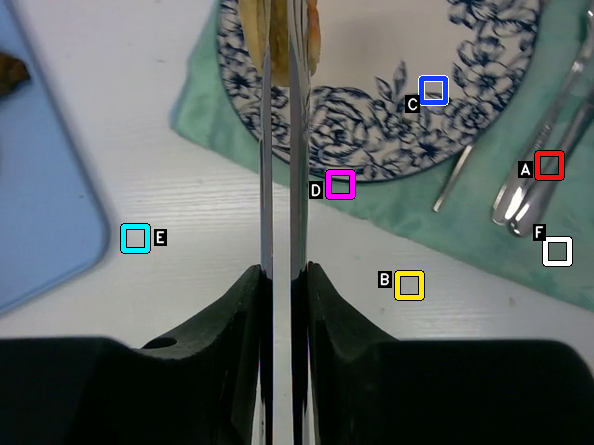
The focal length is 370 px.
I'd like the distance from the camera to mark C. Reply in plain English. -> The distance between the lens and mark C is 10.0 inches.
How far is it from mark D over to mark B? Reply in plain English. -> Mark B lies at a distance from mark D of about 3.6 inches.
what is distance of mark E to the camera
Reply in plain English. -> From the lens, mark E is about 12.3 inches away.
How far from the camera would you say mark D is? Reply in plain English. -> In camera coordinates, mark D has a depth of 10.6 inches.
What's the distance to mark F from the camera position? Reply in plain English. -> The picture puts mark F at a depth of 9.8 inches.
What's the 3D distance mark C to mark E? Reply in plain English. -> Mark C and mark E are 10.4 inches apart.
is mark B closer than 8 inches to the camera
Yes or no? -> No.
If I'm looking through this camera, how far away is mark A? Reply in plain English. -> In this image, the depth of mark A is roughly 9.8 inches.
